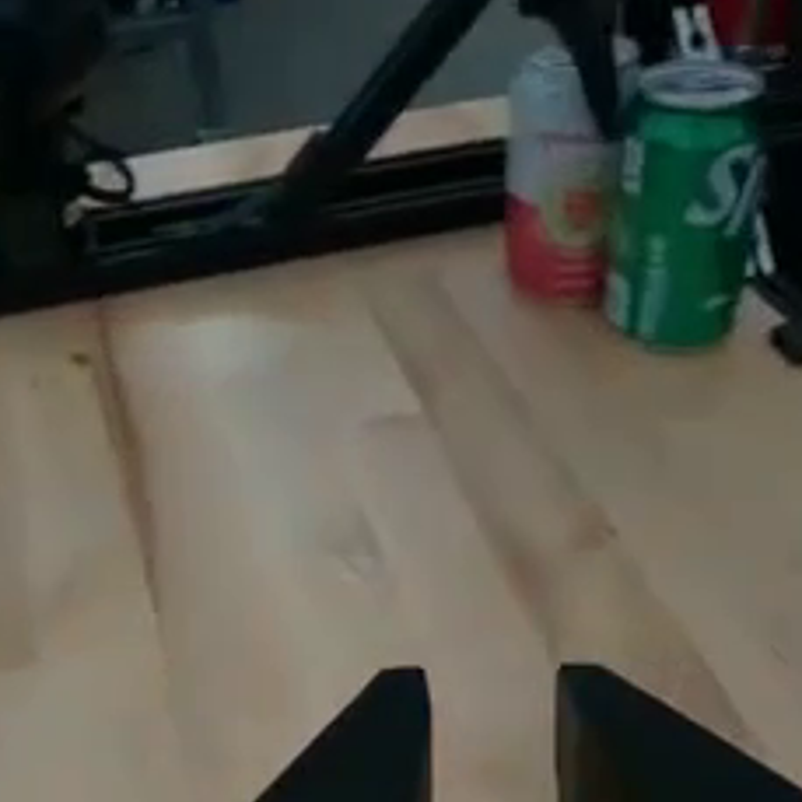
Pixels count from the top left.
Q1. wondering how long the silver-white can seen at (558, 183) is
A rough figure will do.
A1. Around 124 mm, longest side.

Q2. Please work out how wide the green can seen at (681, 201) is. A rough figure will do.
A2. Approximately 63 mm.

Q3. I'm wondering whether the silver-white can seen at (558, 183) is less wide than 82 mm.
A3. yes

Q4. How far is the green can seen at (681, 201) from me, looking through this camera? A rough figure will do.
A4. 504 mm from the camera.

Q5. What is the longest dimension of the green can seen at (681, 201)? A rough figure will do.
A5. About 132 mm.

